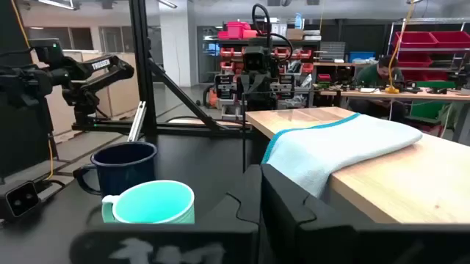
Question: On which side of the navy mug at (126, 169), left or right as the camera sees it, should a brace go so it doesn't tip when the gripper pushes it sideways?
Answer: left

Question: With the picture turned half a revolution, where would the turquoise cup at (156, 202) lie relative to the gripper, right or left?
Answer: right

Question: Would the turquoise cup at (156, 202) mostly fit inside a crop of the image's left half?
Answer: yes

